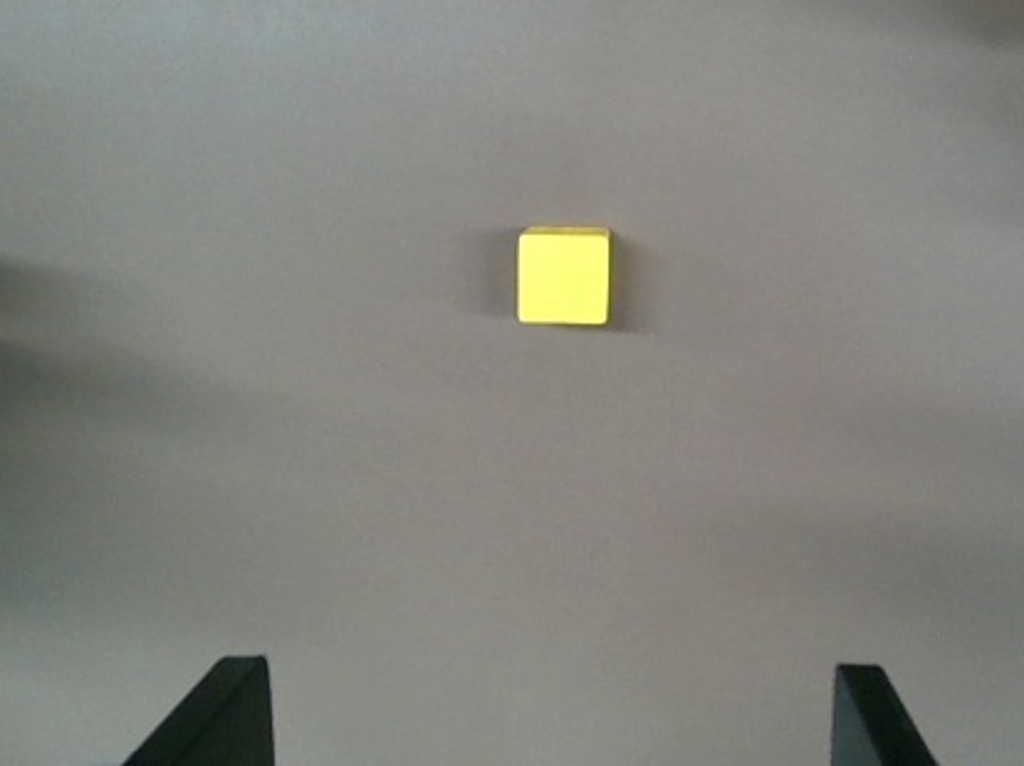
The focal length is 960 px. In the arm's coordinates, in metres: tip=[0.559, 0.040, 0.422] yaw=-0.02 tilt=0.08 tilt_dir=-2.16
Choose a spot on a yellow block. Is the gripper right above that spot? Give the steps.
Yellow block: at (565, 263)
Going straight down, the gripper lands at: (628, 311)
Error right in the picture: about -0.034 m
Error up in the picture: about 0.035 m
Picture right, in the arm's axes = (cos(yaw), sin(yaw)) = (cos(-0.02), sin(-0.02)) = (1.000, -0.020)
Picture up, in the arm's axes = (-sin(yaw), cos(yaw)) = (0.020, 1.000)
Move = error right * picture right + error up * picture up = -0.034 * (1.000, -0.020) + 0.035 * (0.020, 1.000) = (-0.033, 0.036) m
Goal = tip + move = (0.559, 0.040) + (-0.033, 0.036) = (0.526, 0.076) m
Length of the move = sqrt((-0.033)^2 + 0.036^2) = 0.049 m
Lined up (within 0.02 m)? 0.049 >= 0.02, so no
